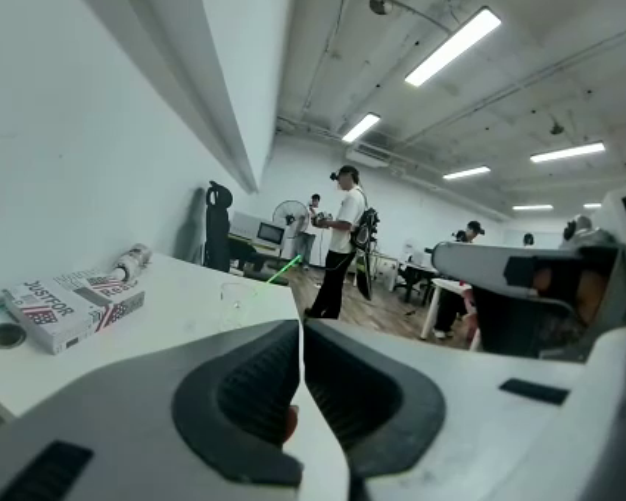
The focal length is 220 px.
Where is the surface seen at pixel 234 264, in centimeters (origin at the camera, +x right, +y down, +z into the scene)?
(-89.9, 18.0, 250.8)

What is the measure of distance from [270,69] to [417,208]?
4833 millimetres

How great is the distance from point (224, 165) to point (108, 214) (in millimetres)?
1417

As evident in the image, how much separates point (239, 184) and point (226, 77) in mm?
2317

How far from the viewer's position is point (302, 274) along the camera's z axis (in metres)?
4.524

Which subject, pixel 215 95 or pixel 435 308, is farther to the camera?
pixel 435 308

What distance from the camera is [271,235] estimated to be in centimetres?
221.5

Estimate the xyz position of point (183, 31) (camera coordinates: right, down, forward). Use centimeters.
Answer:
(-36.8, -60.7, 37.8)

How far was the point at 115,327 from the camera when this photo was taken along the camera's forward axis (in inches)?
13.16

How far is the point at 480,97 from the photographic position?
2.485 m

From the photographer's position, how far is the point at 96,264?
46.8cm

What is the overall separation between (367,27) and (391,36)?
0.309 metres

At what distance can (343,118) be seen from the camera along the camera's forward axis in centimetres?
400.3

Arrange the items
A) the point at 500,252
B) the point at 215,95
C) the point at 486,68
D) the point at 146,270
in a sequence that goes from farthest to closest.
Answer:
the point at 486,68 → the point at 215,95 → the point at 146,270 → the point at 500,252

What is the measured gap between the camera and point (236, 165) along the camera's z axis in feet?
7.209

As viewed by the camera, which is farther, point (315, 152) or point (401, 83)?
point (315, 152)

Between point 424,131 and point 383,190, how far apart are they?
1676mm

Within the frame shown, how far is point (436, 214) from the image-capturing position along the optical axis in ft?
17.494

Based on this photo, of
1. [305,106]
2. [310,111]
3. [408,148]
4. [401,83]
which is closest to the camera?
[401,83]

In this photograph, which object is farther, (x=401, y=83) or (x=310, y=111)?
(x=310, y=111)

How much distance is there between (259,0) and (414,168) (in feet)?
17.209

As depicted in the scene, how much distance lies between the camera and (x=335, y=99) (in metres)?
3.379

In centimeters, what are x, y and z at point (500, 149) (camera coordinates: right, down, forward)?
(424.8, -203.2, 384.5)
